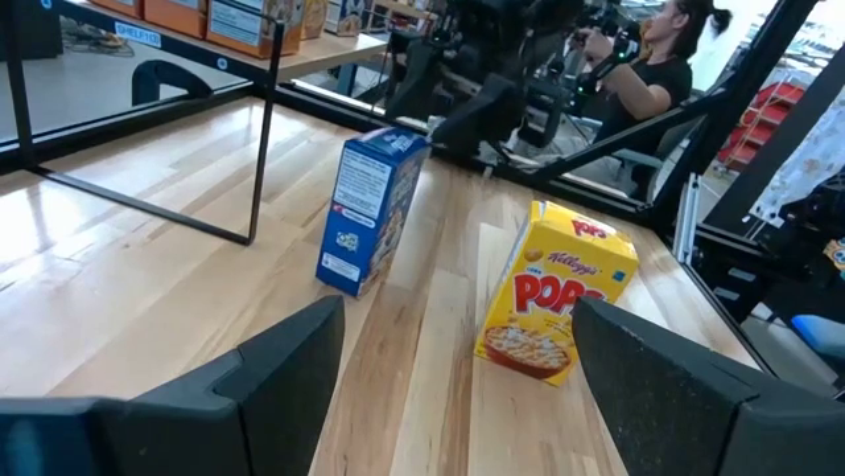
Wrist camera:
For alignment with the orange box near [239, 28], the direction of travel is left.
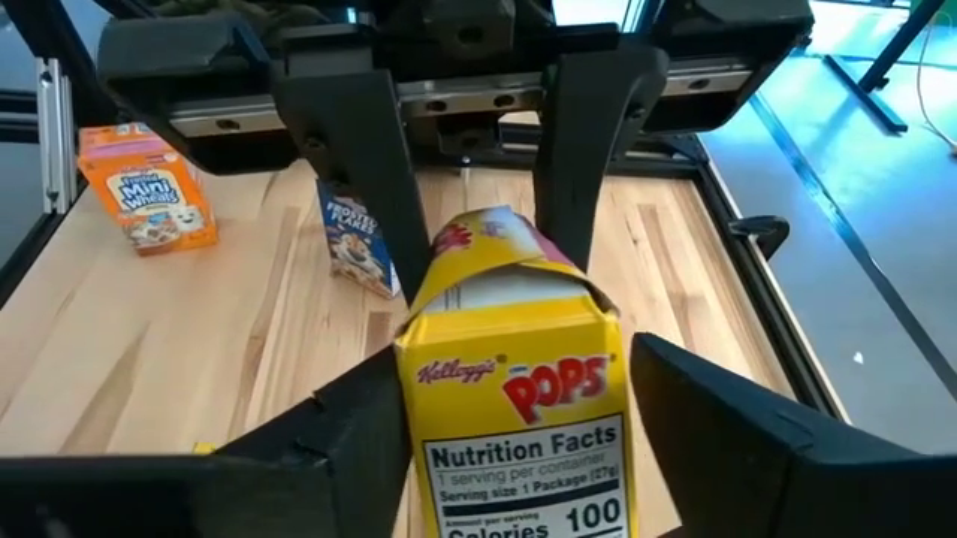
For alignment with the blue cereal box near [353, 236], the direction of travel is left.
